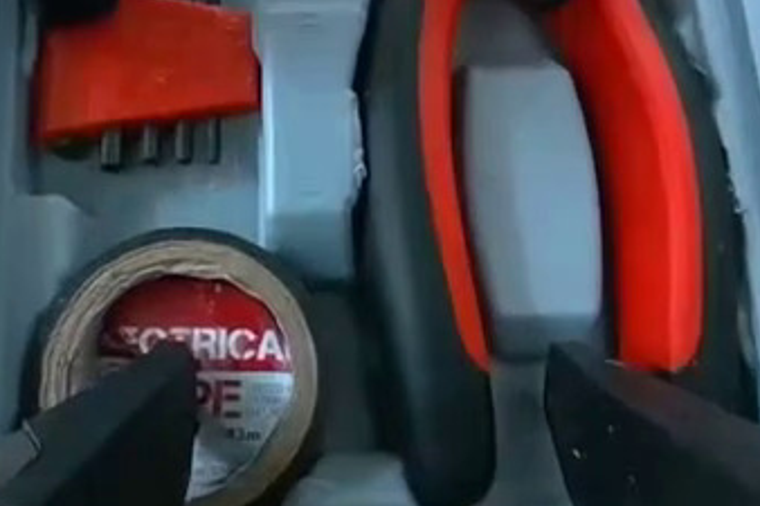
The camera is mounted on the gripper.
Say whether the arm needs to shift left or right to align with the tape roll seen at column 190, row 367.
left
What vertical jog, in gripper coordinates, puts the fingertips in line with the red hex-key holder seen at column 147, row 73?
up by 42 mm
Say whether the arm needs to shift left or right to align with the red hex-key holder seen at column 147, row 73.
left
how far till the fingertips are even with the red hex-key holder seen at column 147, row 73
about 17 mm
